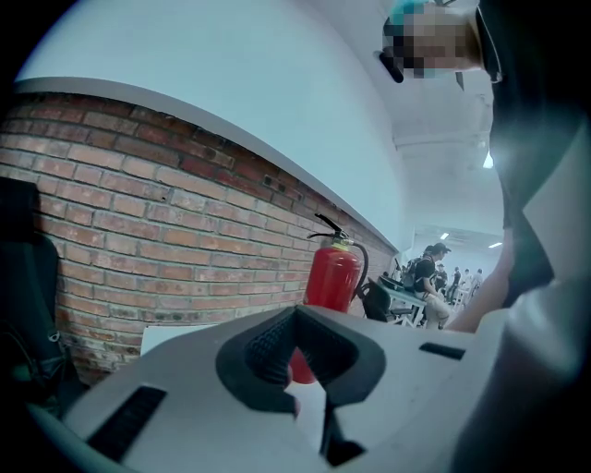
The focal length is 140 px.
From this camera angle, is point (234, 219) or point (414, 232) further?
point (414, 232)

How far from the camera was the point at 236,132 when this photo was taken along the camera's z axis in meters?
0.344

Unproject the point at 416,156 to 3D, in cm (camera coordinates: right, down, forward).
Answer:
(224.6, -150.4, 188.7)

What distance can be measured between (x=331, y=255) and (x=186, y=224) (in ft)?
1.503

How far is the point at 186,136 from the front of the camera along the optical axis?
33.1 cm

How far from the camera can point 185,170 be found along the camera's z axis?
0.356 meters

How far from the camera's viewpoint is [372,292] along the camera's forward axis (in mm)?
870

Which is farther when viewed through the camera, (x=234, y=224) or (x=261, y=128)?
(x=234, y=224)

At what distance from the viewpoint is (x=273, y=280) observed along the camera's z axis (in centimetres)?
65.7

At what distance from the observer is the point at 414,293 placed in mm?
1643

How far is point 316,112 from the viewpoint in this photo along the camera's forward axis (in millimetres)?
494

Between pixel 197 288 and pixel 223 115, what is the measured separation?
1.843 ft

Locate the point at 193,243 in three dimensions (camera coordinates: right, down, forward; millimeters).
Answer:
(-345, 20, 409)

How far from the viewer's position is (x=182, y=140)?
325 millimetres

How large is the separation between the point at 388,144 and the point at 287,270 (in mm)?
1833

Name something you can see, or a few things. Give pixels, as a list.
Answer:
- brick wall (138, 231)

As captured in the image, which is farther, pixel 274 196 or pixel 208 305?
pixel 274 196

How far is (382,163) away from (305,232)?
3.764 feet
